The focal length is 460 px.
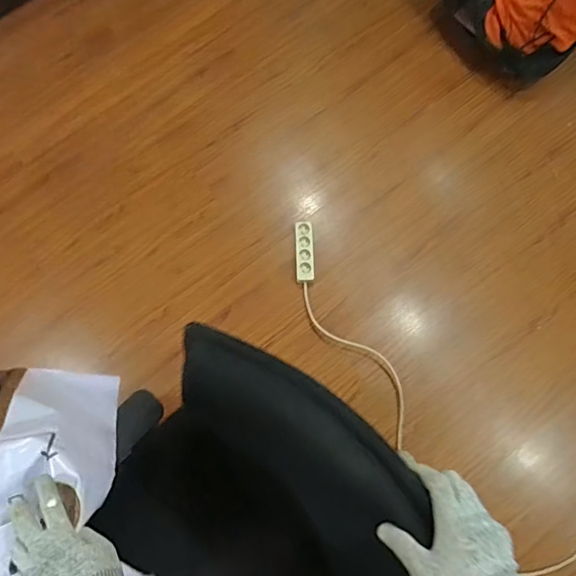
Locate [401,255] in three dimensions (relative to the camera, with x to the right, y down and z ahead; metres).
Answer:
(0.453, -0.131, 1.851)

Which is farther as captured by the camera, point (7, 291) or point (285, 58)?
point (285, 58)

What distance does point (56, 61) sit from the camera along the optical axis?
5.880 feet

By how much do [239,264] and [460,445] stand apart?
1.141 meters

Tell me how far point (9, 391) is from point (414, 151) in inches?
69.82

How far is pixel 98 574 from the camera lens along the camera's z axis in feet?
1.574

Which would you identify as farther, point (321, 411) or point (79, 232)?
point (79, 232)

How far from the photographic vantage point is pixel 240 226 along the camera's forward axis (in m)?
1.582

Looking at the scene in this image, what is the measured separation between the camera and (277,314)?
1.548 m

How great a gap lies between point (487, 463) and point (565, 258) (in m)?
0.835

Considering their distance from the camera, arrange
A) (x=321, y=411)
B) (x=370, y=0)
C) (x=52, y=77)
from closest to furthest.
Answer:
(x=321, y=411) < (x=52, y=77) < (x=370, y=0)

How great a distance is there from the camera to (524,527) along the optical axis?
1735 mm

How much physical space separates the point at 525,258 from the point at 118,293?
1476 mm

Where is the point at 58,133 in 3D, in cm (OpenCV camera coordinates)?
(-86.6, -58.3, 175.5)

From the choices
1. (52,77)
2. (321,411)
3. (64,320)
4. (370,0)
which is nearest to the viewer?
(321,411)

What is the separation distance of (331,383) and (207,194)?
79.3 cm

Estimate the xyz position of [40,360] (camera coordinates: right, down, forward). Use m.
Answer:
(-0.784, 0.229, 1.470)

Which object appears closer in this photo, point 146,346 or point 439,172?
point 146,346

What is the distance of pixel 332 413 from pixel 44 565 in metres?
0.340

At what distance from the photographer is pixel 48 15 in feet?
5.960

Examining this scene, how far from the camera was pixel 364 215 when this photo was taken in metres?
1.836

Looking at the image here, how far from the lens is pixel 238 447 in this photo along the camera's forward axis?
911 mm

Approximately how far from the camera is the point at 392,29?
5.967 ft
